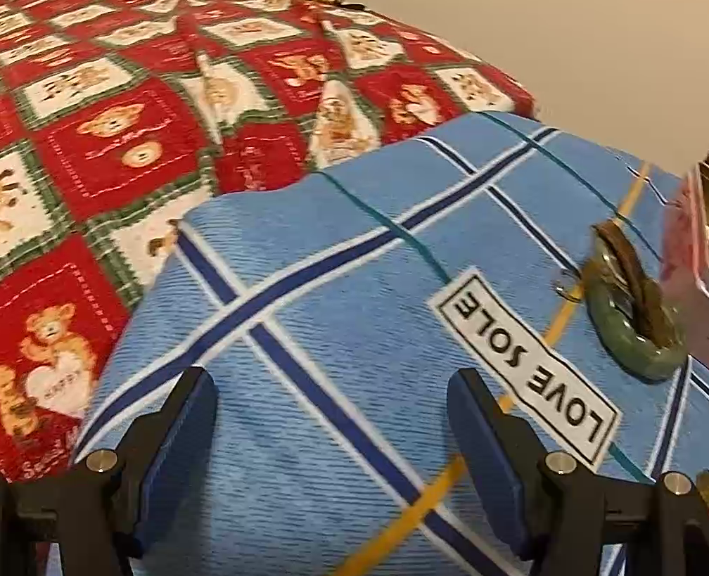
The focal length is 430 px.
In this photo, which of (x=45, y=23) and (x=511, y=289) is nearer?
(x=511, y=289)

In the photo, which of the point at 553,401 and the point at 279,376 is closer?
the point at 279,376

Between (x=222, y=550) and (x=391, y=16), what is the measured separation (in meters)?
1.517

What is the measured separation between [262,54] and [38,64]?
0.204m

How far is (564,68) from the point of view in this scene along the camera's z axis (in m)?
1.042

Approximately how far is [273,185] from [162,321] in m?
0.108

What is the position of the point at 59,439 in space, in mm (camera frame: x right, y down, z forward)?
(-105, 57, 123)

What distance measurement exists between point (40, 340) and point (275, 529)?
0.382ft

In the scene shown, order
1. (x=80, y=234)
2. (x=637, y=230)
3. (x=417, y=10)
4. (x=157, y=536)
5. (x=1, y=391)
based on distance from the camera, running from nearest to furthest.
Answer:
(x=157, y=536)
(x=1, y=391)
(x=80, y=234)
(x=637, y=230)
(x=417, y=10)

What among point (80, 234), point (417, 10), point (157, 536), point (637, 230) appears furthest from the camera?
point (417, 10)

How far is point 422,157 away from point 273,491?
177 mm

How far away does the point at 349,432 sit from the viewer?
0.385 feet

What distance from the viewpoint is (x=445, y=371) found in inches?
5.65

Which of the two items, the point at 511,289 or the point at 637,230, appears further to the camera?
the point at 637,230

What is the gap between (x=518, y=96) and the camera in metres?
0.398

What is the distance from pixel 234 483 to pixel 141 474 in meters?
0.036

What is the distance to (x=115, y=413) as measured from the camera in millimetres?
113

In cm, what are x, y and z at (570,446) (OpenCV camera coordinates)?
(8.1, 6.0, 14.0)

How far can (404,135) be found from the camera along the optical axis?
11.08 inches

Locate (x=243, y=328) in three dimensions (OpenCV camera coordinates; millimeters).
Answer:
(-33, 12, 125)

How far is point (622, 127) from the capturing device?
1.041m

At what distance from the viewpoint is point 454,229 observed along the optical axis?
0.189m

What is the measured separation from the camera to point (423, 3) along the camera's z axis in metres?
1.151
